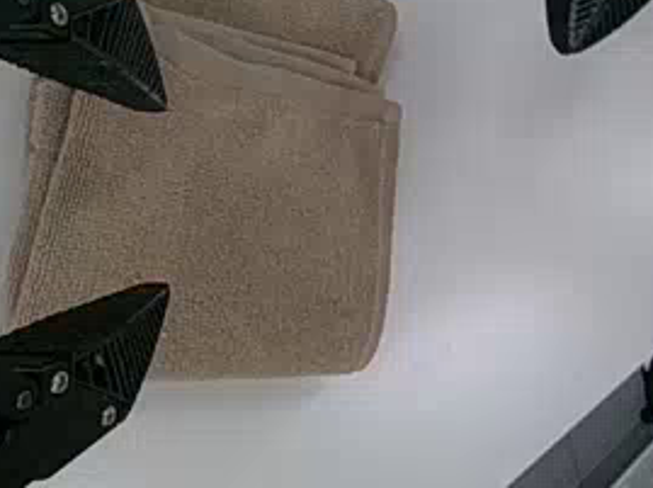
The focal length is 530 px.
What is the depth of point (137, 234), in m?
0.239
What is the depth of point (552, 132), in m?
0.412
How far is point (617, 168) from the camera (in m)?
0.450
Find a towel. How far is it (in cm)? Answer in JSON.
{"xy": [222, 197], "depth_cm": 25.6}
